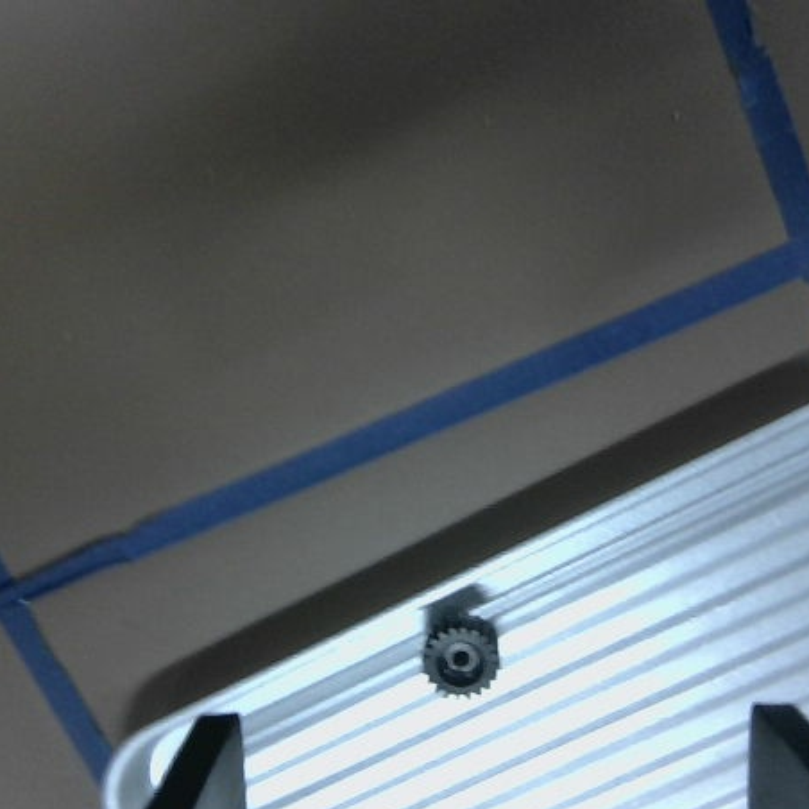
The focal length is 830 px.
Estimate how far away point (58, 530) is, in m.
0.23
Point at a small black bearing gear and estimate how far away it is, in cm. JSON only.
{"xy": [459, 657], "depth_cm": 22.5}
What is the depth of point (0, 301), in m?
0.22
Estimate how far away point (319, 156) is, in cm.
21.0
